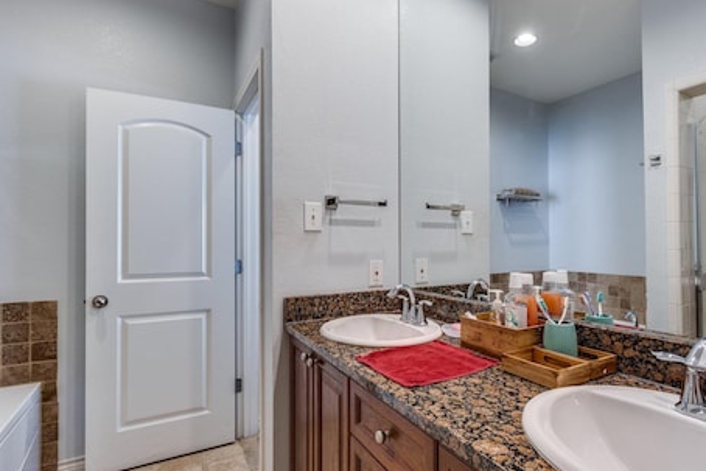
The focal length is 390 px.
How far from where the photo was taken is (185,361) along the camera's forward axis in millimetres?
2324

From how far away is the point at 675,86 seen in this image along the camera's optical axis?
2.81ft

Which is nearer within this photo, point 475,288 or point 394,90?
point 475,288

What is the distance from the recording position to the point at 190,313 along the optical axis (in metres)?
2.34

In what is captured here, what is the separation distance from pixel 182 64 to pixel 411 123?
152cm

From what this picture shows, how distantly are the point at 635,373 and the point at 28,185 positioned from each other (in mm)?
2707

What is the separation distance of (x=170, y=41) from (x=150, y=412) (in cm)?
210

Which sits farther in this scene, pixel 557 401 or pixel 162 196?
pixel 162 196

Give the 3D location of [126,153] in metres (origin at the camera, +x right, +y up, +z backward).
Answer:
(-1.16, 0.43, -2.25)

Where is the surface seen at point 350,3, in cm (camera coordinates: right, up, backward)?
(1, 102, -175)

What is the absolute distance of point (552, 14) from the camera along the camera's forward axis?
130cm

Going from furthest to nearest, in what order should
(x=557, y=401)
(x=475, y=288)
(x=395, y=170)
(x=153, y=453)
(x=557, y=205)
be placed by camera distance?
(x=153, y=453) → (x=395, y=170) → (x=475, y=288) → (x=557, y=205) → (x=557, y=401)

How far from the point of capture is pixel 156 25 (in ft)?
8.03

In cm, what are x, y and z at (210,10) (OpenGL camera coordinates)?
(-84, 138, -257)

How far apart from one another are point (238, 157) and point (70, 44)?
962mm

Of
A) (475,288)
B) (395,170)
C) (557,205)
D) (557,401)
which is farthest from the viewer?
(395,170)

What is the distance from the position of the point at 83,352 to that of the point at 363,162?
181 cm

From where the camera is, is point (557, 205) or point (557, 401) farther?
point (557, 205)

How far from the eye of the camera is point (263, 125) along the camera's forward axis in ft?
5.63

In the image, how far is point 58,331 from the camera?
7.31ft

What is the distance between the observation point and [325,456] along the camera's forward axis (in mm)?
1270

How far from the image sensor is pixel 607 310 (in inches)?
39.5

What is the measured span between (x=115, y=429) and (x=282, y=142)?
5.80ft
